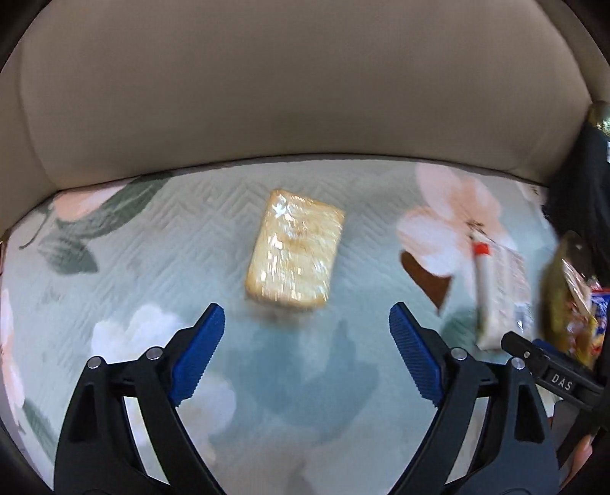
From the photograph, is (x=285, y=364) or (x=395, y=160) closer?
(x=285, y=364)

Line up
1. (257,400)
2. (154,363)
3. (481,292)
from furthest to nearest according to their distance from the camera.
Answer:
1. (481,292)
2. (257,400)
3. (154,363)

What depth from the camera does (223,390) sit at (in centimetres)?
13.9

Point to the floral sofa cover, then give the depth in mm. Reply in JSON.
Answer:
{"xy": [182, 236], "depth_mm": 178}

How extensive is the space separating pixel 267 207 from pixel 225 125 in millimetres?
81

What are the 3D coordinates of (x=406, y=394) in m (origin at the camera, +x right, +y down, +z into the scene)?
(0.085, 0.124, 0.154)

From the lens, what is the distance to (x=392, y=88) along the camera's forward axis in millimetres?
157

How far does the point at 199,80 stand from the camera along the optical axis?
123 mm

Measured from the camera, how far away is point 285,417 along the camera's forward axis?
0.137m

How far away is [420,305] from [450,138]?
0.193 metres

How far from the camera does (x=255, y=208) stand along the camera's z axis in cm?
19.5

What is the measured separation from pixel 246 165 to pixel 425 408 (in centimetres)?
27.5

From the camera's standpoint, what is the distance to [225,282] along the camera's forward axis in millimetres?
171

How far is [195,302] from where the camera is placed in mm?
161

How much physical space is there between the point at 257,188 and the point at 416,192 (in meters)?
0.164

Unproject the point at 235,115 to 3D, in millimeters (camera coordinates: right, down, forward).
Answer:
(-54, -102, 158)

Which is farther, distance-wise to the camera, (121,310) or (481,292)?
(481,292)

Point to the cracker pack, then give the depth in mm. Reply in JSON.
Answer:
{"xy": [294, 251], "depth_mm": 153}

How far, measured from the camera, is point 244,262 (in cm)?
17.9
